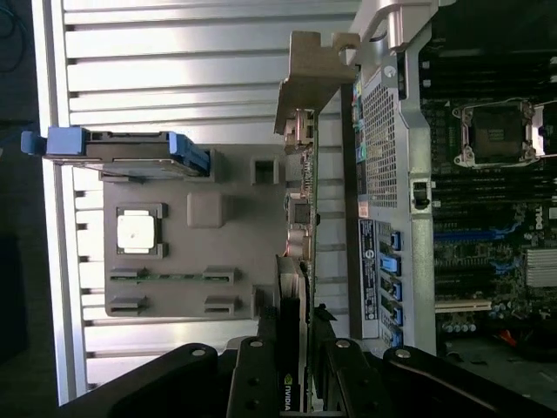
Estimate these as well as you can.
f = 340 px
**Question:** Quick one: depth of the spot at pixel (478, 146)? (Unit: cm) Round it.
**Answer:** Approx. 40 cm.

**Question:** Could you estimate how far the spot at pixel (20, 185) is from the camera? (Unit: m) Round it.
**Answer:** Approx. 1.32 m.

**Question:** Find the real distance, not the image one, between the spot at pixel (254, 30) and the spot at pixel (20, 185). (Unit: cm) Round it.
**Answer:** Approx. 134 cm.

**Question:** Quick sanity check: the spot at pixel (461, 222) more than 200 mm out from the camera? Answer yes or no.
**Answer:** Yes.

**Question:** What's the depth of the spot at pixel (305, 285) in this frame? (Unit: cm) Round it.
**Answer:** Approx. 14 cm.

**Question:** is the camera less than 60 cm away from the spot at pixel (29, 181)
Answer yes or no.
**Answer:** No.

